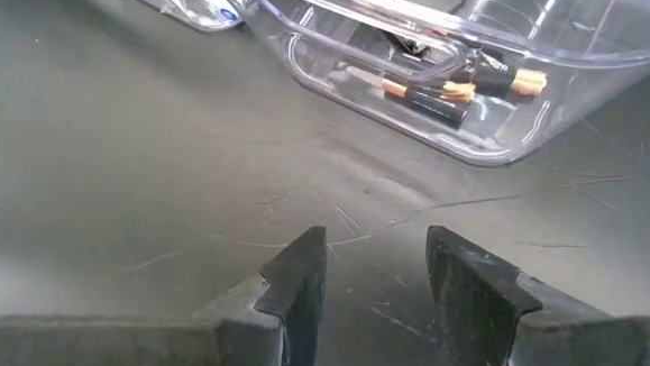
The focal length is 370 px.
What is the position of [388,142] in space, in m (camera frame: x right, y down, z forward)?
(0.033, -0.021, 0.187)

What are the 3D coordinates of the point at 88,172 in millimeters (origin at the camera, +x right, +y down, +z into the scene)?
(-145, -7, 227)

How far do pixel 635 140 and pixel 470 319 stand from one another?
0.484 ft

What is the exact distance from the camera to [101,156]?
0.227 meters

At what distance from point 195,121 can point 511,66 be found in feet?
0.575

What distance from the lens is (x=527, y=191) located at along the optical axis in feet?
0.540

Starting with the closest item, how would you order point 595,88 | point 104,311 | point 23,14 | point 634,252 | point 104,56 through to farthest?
point 634,252 < point 595,88 < point 104,311 < point 104,56 < point 23,14

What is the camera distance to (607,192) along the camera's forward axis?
0.157 m

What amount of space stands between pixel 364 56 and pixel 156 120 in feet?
0.429

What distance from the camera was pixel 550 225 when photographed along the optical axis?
159 millimetres

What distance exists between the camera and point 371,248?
17.5 cm

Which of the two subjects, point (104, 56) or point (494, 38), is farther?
point (104, 56)

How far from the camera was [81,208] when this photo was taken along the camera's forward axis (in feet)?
0.724

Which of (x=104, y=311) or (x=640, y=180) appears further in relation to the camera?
(x=104, y=311)

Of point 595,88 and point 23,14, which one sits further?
point 23,14

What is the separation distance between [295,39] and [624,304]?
20.7 cm

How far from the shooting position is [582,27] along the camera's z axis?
0.178m

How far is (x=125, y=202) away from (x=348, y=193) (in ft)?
0.432

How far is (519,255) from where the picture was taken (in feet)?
0.521

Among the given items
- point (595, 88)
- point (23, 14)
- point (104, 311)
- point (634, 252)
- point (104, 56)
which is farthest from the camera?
point (23, 14)

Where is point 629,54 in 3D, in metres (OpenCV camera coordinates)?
(0.147, -0.062, 0.170)

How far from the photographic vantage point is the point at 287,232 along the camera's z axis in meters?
0.187

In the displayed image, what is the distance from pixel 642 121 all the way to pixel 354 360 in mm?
171
